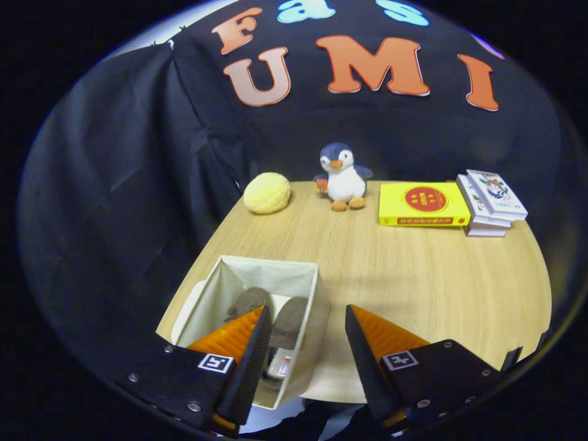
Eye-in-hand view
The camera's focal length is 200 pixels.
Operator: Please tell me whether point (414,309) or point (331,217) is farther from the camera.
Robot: Point (331,217)
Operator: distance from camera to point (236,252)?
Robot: About 23.7 inches
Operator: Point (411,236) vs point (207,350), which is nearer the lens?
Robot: Point (207,350)
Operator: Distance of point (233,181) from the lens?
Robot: About 44.1 inches
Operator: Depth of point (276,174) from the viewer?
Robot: About 27.4 inches
